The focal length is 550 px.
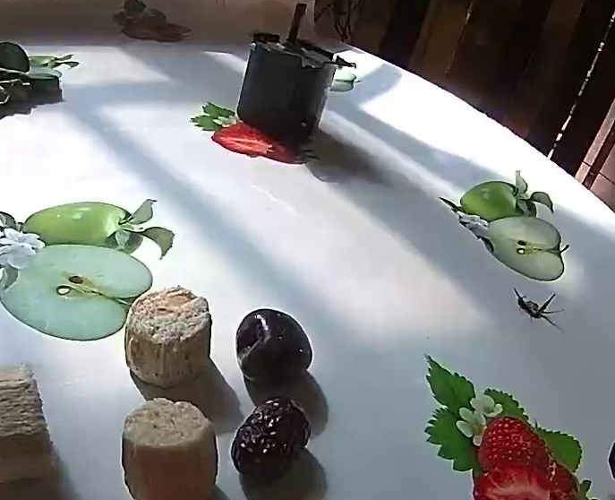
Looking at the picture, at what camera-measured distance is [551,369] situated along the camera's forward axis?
24.4 centimetres

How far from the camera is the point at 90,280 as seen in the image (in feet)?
0.66

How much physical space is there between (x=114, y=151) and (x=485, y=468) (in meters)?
0.24

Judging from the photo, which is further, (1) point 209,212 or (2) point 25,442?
(1) point 209,212

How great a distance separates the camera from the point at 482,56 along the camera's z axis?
1257 mm

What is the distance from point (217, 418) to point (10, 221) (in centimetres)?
13.2

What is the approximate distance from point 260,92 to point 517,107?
127.1 cm

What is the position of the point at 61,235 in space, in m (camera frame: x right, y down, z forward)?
(-0.103, -0.010, 0.218)

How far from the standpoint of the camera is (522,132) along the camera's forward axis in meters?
1.51

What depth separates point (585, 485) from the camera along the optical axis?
19.0cm

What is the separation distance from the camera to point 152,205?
0.25m

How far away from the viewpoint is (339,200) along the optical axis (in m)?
0.31

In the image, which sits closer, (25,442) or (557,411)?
(25,442)

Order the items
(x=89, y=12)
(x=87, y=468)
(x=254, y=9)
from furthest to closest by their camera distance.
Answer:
(x=254, y=9) → (x=89, y=12) → (x=87, y=468)

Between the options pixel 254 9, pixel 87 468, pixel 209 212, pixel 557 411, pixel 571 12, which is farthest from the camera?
pixel 571 12

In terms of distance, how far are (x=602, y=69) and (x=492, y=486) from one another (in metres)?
2.50

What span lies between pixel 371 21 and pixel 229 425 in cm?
143.1

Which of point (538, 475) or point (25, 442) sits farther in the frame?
point (538, 475)

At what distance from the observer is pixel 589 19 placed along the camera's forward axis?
1963 millimetres

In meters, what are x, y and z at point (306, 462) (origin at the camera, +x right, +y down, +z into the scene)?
(0.001, 0.065, 0.160)

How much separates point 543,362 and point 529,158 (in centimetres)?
18.8

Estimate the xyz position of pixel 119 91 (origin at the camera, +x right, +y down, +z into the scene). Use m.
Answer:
(-0.127, -0.119, 0.369)

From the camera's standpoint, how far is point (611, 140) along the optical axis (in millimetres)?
2211
